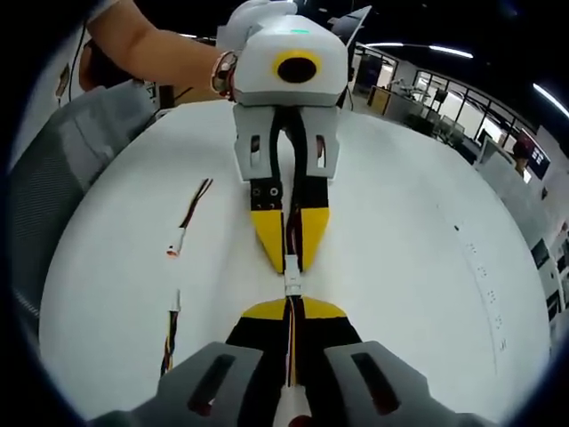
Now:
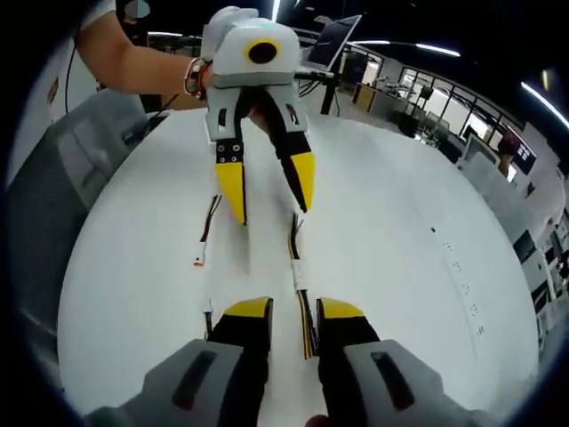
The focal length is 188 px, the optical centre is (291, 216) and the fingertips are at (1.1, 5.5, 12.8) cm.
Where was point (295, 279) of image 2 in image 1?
[286, 281]
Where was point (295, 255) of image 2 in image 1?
[290, 249]
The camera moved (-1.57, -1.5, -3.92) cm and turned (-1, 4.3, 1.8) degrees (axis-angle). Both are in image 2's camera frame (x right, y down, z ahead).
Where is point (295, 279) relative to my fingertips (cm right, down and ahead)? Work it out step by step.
Match in image 1: (286, 281)
Lens distortion: small
Without the rotation = (286, 281) rotated by (1, -4.3, -1.8) degrees = (274, 278)
Disparity in x = 274 - 295 = -21 px
Pixels from centre = 274 - 291 = -17 px
Depth = (focal length * move right - pixels from centre * move ahead) / disparity = (188 * (-1.57) - (-17) * (-3.92)) / (-21) = (-295.16 - 66.64) / (-21) = -361.8 / (-21) = 17.2 cm
Right of the camera ≈ 0.4 cm
Down from the camera ≈ 6.1 cm
Offset = (right, down, depth) - fingertips = (0.4, 6.1, 17.2) - (1.1, 5.5, 12.8) = (-0.7, 0.6, 4.4) cm
Would the fingertips close on that exact spot? no
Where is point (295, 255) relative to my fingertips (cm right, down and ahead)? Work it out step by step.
Match in image 1: (290, 249)
Lens distortion: small
Without the rotation = (290, 249) rotated by (1, -4.3, -1.8) degrees = (277, 246)
Disparity in x = 277 - 295 = -18 px
Pixels from centre = 277 - 291 = -14 px
Depth = (focal length * move right - pixels from centre * move ahead) / disparity = (188 * (-1.57) - (-14) * (-3.92)) / (-18) = (-295.16 - 54.88) / (-18) = -350.04 / (-18) = 19.4 cm
Right of the camera ≈ 0.5 cm
Down from the camera ≈ 4.2 cm
Offset = (right, down, depth) - fingertips = (0.5, 4.2, 19.4) - (1.1, 5.5, 12.8) = (-0.6, -1.3, 6.6) cm
Would the fingertips close on that exact spot? no
